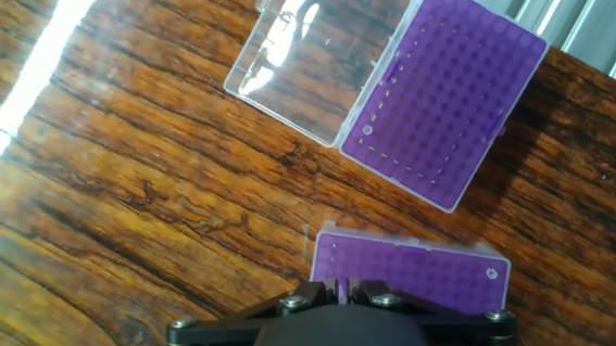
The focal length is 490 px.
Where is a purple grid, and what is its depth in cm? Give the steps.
Location: (469, 55)
Endpoints: (397, 181), (492, 13)
Size in pixels = √((492 - 397)² + (181 - 13)²) = 193 px
Real size ≈ 11.7 cm
Distance from the camera = focal length × real size / size in pixels = 490 × 11.7 / 193 = 29.7 cm
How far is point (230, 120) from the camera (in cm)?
34.7
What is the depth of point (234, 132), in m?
0.35
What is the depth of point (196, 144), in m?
0.35
